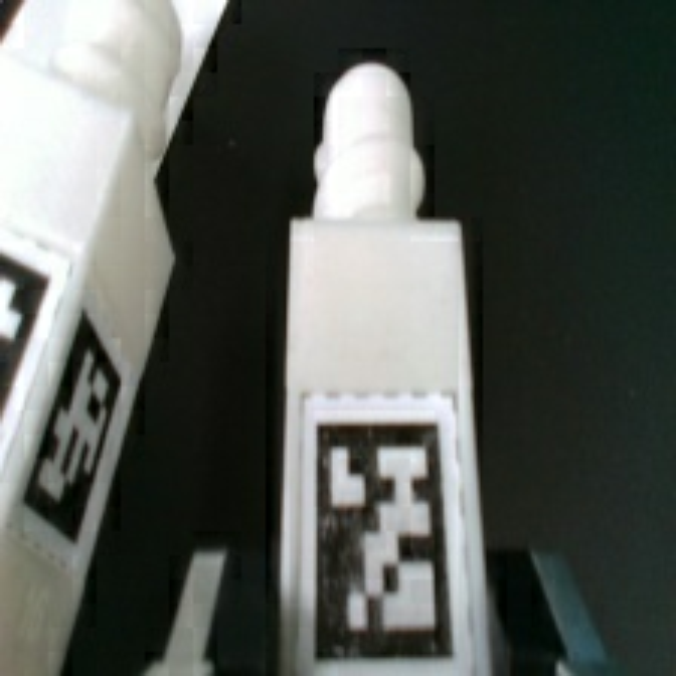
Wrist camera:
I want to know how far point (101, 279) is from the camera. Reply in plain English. Point (101, 279) sits about 8.5 cm away.
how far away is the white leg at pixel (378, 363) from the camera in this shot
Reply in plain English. The white leg at pixel (378, 363) sits about 7.4 cm away.
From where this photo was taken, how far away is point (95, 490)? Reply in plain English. 9.3 cm, roughly.
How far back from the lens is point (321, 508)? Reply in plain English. Looks like 6.9 cm.
